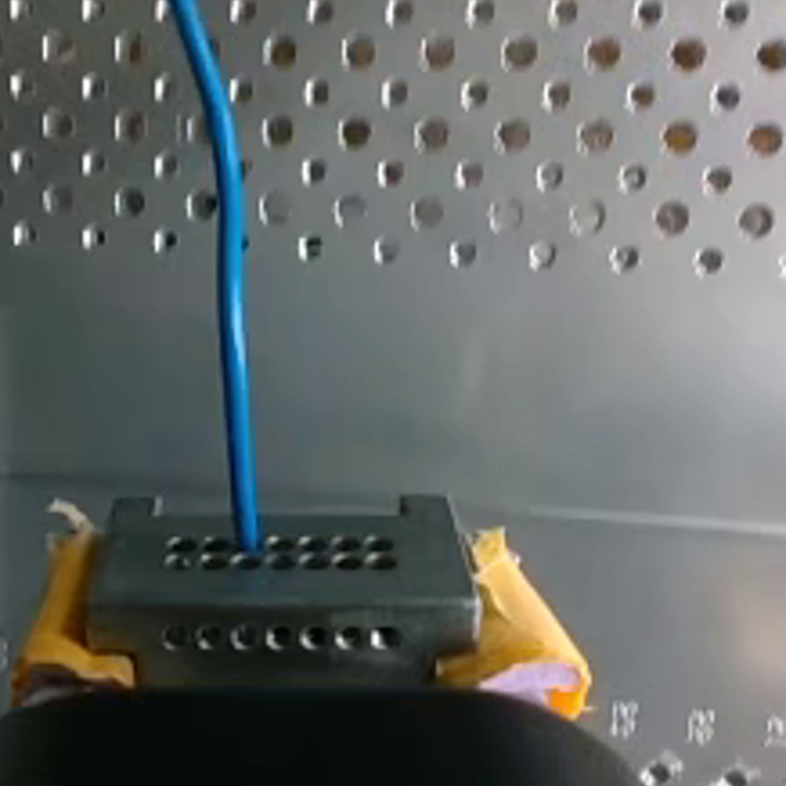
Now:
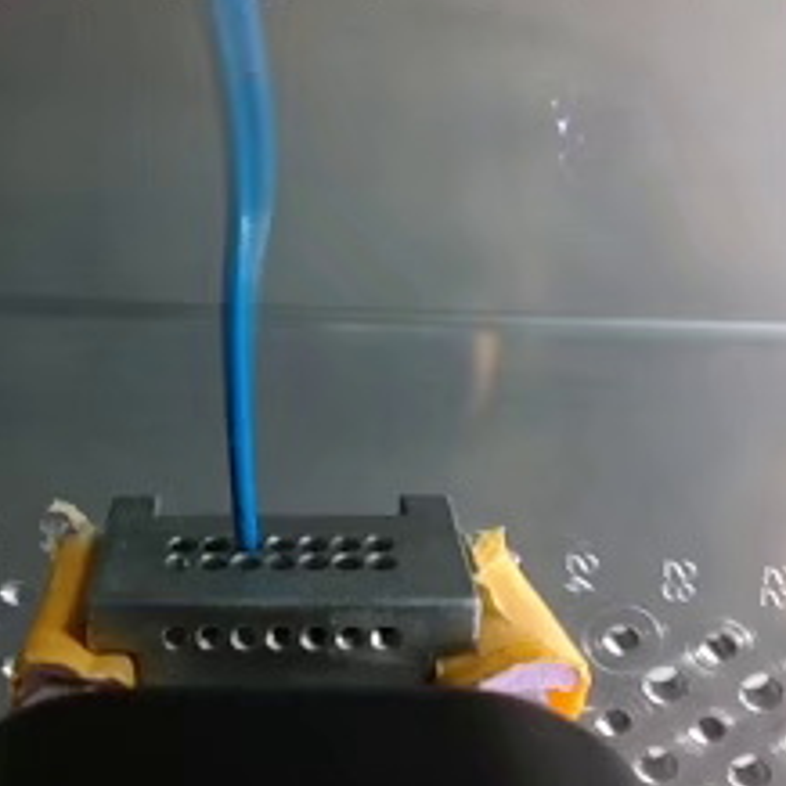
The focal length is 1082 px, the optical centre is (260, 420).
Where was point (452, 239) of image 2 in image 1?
[443, 446]
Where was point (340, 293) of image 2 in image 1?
[356, 482]
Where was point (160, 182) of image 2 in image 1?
[219, 393]
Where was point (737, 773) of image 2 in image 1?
out of view
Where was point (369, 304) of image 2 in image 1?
[378, 491]
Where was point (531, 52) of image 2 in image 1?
[503, 313]
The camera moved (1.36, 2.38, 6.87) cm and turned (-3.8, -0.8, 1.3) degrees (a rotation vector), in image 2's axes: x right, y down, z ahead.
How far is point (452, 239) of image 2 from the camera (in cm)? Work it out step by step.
In image 1: (443, 446)
Lens distortion: small
Corrected for the turn = (443, 446) rotated by (3.8, 0.8, -1.3) degrees = (458, 370)
Parallax in y = 370 − 239 = 131 px
Pixels from centre = 370 − 420 = -50 px
Depth = (focal length × move down − pixels from centre × move ahead) ÷ parallax = (1082 × 2.38 − (-50) × 6.87) ÷ 131 = (2575.16 − (-343.5)) ÷ 131 = 2918.66 ÷ 131 = 22.3 cm
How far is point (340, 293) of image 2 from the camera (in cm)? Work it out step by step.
In image 1: (356, 482)
Lens distortion: small
Corrected for the turn = (356, 482) rotated by (3.8, 0.8, -1.3) degrees = (372, 408)
Parallax in y = 408 − 293 = 115 px
Pixels from centre = 408 − 420 = -12 px
Depth = (focal length × move down − pixels from centre × move ahead) ÷ parallax = (1082 × 2.38 − (-12) × 6.87) ÷ 115 = (2575.16 − (-82.44)) ÷ 115 = 2657.6 ÷ 115 = 23.1 cm
